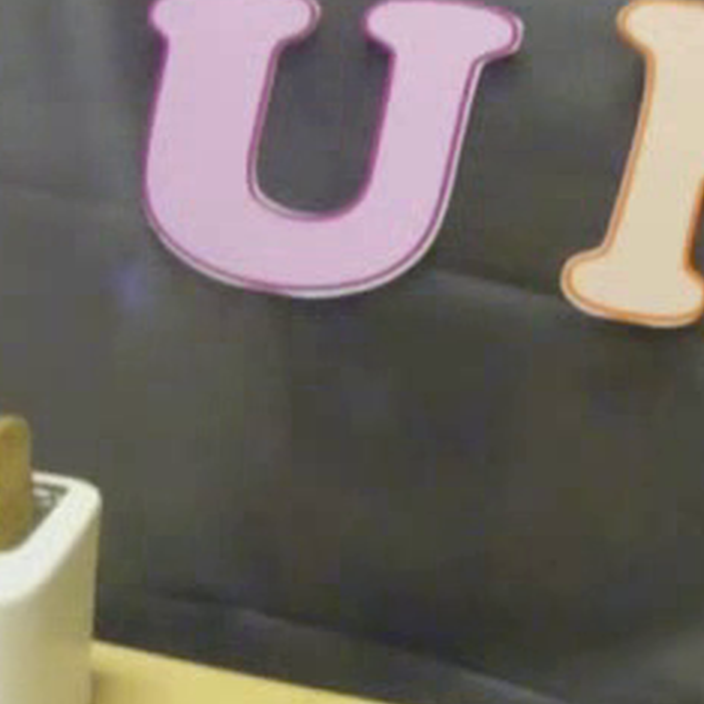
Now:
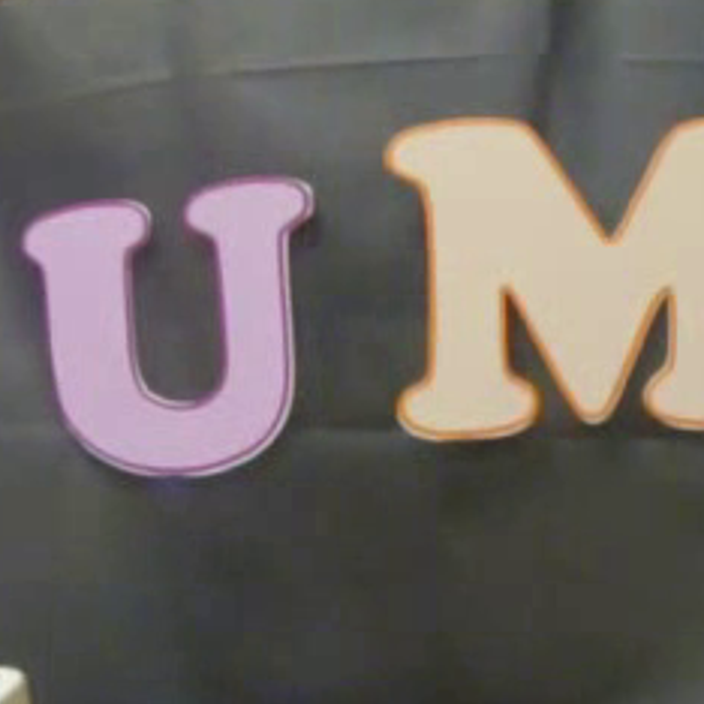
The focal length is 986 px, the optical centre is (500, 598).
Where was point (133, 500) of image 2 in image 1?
[210, 312]
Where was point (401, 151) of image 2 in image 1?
[637, 15]
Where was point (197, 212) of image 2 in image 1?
[380, 19]
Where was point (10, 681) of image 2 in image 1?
[87, 499]
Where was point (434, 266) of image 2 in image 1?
[640, 137]
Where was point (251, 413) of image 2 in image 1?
[382, 241]
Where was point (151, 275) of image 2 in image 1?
[301, 74]
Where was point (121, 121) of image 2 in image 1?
out of view
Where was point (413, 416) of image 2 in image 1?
[577, 284]
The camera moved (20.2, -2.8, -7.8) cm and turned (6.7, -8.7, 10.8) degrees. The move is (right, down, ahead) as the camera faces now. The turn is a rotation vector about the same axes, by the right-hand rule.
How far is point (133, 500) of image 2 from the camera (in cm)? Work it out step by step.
In image 1: (210, 312)
Lens distortion: too large to triangulate
Depth by eye ≈ 89.9 cm
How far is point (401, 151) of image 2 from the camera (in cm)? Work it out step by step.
In image 1: (637, 15)
Lens distortion: too large to triangulate
Depth by eye ≈ 80.1 cm
